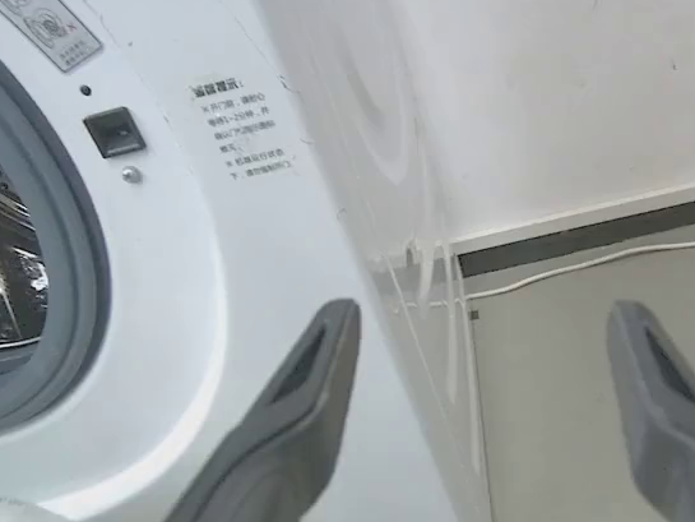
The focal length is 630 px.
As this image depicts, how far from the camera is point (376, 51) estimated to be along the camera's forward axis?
554 millimetres

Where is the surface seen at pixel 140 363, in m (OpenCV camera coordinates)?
(-0.126, 0.064, 0.413)

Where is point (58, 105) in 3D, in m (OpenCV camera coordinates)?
(-0.136, -0.074, 0.328)

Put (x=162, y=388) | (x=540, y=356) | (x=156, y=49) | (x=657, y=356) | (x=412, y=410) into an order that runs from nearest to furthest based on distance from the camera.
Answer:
(x=657, y=356), (x=156, y=49), (x=412, y=410), (x=162, y=388), (x=540, y=356)

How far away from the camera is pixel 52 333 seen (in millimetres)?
401

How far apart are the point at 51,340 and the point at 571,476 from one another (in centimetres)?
48.8

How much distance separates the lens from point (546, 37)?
0.769 meters

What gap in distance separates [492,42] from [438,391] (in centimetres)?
51.5

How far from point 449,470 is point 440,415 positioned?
0.041 meters

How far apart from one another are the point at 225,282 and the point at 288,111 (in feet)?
0.336

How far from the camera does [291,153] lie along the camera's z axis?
0.303 metres

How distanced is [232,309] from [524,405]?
47.0 centimetres

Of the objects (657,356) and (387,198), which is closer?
(657,356)

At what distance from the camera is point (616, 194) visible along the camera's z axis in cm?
85.8

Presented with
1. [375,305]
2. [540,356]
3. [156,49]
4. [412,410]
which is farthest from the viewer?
[540,356]

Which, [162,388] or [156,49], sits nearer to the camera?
[156,49]

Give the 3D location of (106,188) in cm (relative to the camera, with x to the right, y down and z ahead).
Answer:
(-12.2, -3.7, 34.9)

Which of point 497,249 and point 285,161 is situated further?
point 497,249

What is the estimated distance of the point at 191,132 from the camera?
303mm

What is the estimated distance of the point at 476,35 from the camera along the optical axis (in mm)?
785

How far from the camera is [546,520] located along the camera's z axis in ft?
1.918

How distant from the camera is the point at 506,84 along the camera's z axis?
80.9cm

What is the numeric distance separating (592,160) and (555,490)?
466 millimetres
